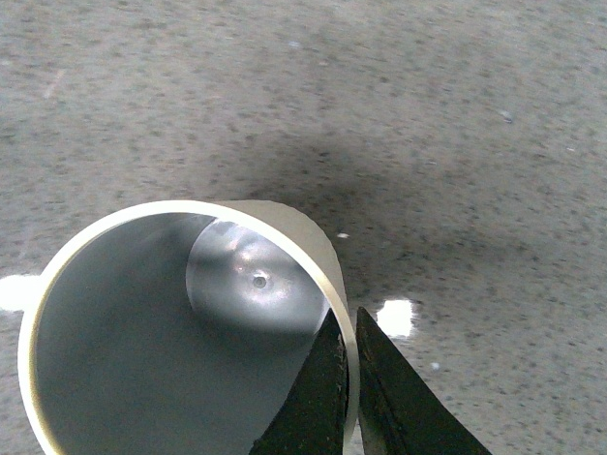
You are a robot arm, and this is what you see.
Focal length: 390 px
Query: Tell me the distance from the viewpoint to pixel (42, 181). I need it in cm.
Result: 20.4 centimetres
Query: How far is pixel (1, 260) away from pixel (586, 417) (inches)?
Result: 12.2 inches
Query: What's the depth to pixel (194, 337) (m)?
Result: 0.154 metres
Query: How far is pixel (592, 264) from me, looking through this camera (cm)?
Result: 18.2 centimetres
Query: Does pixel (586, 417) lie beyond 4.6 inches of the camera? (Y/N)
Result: Y
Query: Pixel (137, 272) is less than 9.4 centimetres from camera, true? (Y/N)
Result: N
